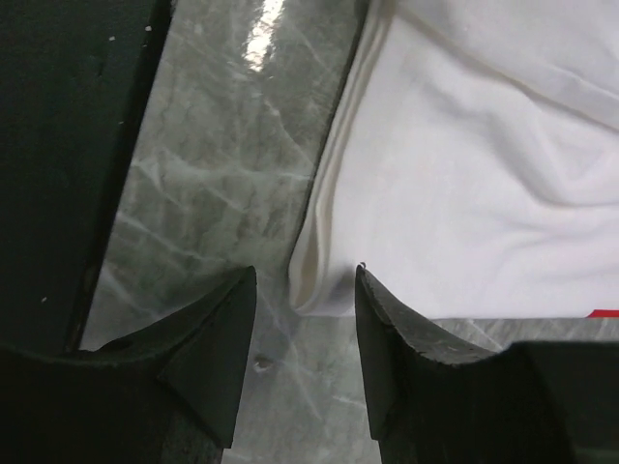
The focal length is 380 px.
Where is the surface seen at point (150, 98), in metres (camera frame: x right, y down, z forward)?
(-0.052, -0.041, 0.117)

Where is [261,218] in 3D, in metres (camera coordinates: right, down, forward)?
(-0.021, -0.004, 0.147)

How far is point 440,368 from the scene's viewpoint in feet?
0.15

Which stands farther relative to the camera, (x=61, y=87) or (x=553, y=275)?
(x=553, y=275)

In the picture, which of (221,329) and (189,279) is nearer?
(221,329)

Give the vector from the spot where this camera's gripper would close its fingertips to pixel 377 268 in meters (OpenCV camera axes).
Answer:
(0.033, -0.001, 0.024)

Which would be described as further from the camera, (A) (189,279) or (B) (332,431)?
(B) (332,431)

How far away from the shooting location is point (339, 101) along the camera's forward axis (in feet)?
0.47

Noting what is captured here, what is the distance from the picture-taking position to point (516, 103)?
0.542 feet

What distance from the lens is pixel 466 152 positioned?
0.17m

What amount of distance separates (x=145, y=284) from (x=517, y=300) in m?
0.20

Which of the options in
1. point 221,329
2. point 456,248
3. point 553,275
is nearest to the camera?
point 221,329

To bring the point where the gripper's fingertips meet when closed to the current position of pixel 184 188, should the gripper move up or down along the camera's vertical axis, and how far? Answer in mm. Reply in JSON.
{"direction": "up", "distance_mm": 33}

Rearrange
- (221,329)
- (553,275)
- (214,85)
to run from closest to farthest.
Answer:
(221,329)
(214,85)
(553,275)

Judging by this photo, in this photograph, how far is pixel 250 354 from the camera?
0.546 feet

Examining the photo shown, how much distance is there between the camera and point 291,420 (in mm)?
191

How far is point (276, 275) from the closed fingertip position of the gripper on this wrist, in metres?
0.01

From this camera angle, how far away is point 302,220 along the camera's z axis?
0.506 ft

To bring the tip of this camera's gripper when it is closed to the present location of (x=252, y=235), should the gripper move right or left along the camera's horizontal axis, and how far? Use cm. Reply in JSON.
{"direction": "left", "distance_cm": 2.0}

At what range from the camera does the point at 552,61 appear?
153 mm

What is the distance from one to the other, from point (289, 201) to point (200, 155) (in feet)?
0.12

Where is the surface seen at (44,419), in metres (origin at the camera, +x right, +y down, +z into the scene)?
(-0.030, 0.021, 0.042)

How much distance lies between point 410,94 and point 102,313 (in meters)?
0.14

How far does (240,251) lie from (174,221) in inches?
1.07

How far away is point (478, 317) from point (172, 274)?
0.17m

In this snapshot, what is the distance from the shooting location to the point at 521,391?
0.03 m

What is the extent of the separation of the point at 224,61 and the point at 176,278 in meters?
0.08
